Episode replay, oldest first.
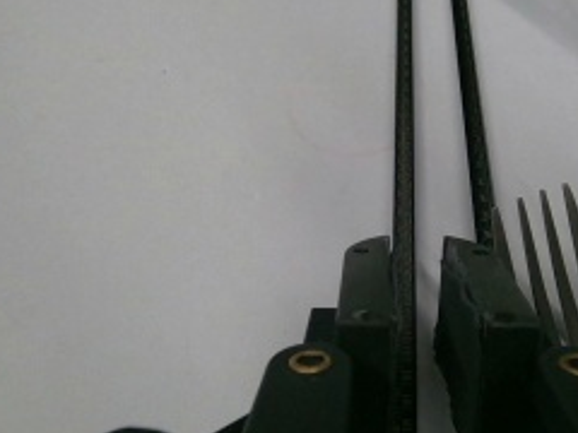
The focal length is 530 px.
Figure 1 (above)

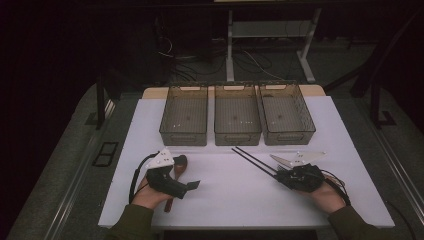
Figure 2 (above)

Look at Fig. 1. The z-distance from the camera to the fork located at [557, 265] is 0.11 m.
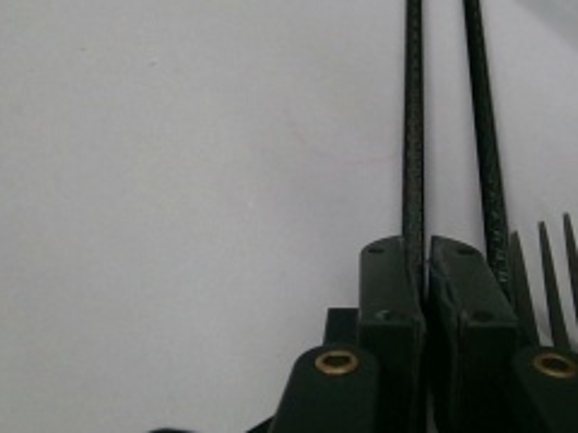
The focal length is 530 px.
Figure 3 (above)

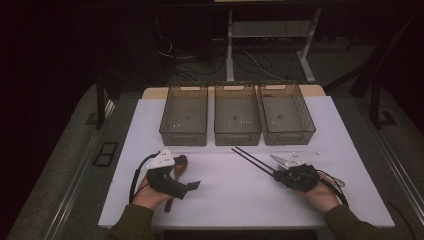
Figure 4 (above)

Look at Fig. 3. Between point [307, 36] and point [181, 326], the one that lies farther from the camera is point [307, 36].
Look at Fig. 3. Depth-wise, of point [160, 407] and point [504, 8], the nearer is point [160, 407].
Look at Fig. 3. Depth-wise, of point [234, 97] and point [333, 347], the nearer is point [333, 347].
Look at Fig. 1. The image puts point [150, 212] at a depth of 0.14 m.
